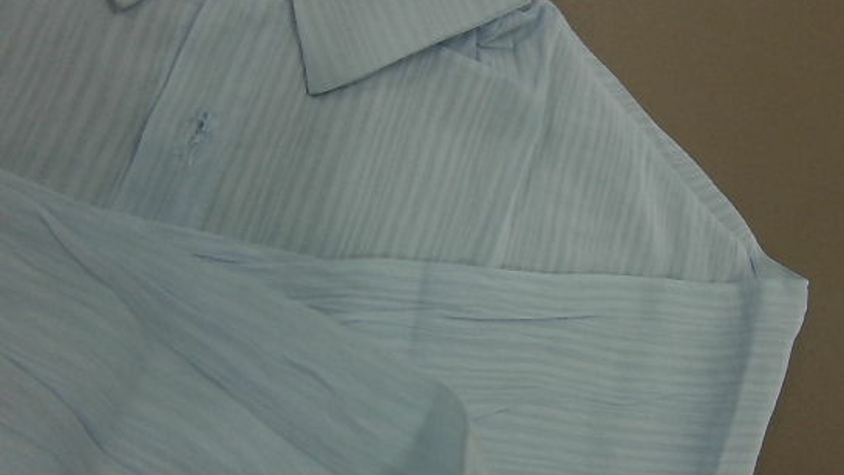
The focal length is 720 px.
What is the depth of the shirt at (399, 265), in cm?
29.6
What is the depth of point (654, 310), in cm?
31.3
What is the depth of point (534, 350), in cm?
28.6
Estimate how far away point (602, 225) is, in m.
0.31
